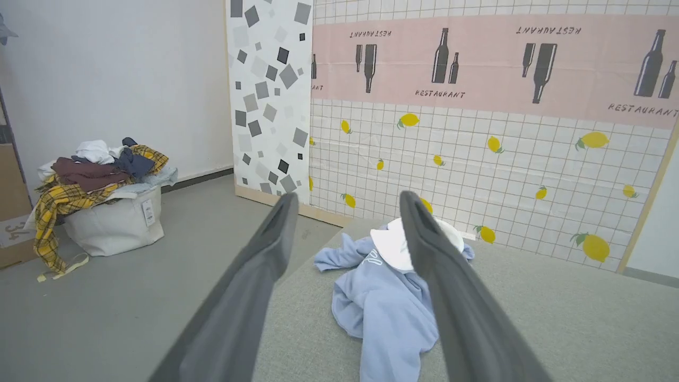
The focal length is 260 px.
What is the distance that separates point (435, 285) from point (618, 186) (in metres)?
1.11

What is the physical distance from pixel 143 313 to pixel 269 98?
1.01m

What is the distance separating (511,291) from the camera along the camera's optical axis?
385 mm

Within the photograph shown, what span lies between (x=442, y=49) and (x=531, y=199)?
61.8cm

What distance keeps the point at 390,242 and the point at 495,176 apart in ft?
2.45

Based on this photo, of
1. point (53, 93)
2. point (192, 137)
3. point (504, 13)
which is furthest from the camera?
point (192, 137)

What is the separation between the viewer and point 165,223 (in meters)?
1.32

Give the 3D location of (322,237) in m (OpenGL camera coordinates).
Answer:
(-0.071, -0.262, -1.225)

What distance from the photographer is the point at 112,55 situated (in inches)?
48.79

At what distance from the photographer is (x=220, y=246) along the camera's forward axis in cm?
113.9

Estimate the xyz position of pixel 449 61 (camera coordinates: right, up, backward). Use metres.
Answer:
(0.391, 0.423, -0.899)

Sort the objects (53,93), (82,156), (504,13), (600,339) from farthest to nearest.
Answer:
(53,93) → (82,156) → (504,13) → (600,339)

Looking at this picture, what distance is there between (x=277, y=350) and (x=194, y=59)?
70.55 inches

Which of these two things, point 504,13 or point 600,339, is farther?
point 504,13

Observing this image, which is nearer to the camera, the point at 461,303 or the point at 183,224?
the point at 461,303

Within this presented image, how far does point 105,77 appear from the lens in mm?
1240

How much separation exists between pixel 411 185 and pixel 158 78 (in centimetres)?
150.4

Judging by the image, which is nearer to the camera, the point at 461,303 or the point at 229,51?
the point at 461,303

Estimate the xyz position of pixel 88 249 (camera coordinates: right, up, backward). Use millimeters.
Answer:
(-1036, -280, -1032)

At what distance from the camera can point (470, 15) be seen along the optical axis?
834mm

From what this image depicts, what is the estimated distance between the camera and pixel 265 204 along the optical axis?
1.54 meters

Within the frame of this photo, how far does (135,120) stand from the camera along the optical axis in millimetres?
1404

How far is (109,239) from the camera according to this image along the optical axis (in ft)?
3.34
